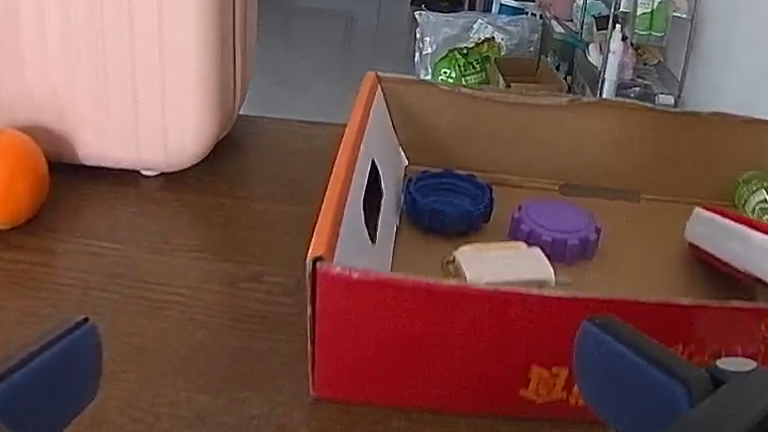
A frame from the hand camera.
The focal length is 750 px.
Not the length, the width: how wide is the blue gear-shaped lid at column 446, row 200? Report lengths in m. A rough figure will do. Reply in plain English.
A gripper closing on the blue gear-shaped lid at column 446, row 200 needs an opening of about 0.05 metres.
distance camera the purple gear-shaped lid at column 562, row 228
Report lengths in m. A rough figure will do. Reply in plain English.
The purple gear-shaped lid at column 562, row 228 lies at roughly 0.41 metres from the camera.
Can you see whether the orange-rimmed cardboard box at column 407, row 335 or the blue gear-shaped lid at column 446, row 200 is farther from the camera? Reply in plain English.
Of the orange-rimmed cardboard box at column 407, row 335 and the blue gear-shaped lid at column 446, row 200, the camera is farther from the blue gear-shaped lid.
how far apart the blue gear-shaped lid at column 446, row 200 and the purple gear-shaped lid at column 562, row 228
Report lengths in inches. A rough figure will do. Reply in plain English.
The distance separating the blue gear-shaped lid at column 446, row 200 and the purple gear-shaped lid at column 562, row 228 is roughly 3 inches.
